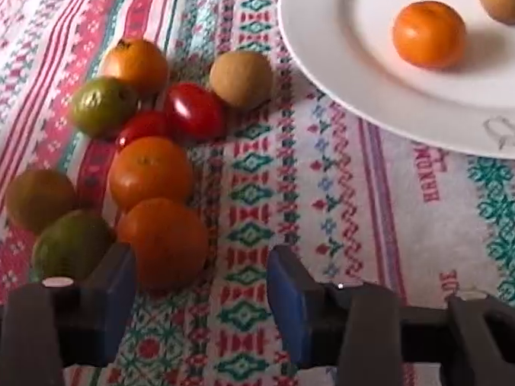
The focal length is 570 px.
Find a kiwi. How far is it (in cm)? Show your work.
Pixel: (241, 79)
Opposite edges: (208, 81), (274, 81)
Apparent span = 274 − 208 = 66 px
True span ≈ 3.0 cm
Depth = focal length × true span / apparent span = 570 × 3.0 / 66 = 25.9 cm
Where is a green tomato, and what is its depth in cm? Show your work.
Pixel: (100, 106)
Opposite edges: (79, 131), (125, 81)
Apparent span = √((125 − 79)² + (131 − 81)²) = 68 px
True span ≈ 3.2 cm
Depth = focal length × true span / apparent span = 570 × 3.2 / 68 = 26.8 cm
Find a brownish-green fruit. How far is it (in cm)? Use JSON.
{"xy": [39, 196], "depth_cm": 22.5}
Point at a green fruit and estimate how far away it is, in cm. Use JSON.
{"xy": [71, 244], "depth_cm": 19.7}
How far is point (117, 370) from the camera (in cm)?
18.1
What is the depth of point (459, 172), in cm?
20.8
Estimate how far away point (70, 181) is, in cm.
23.8
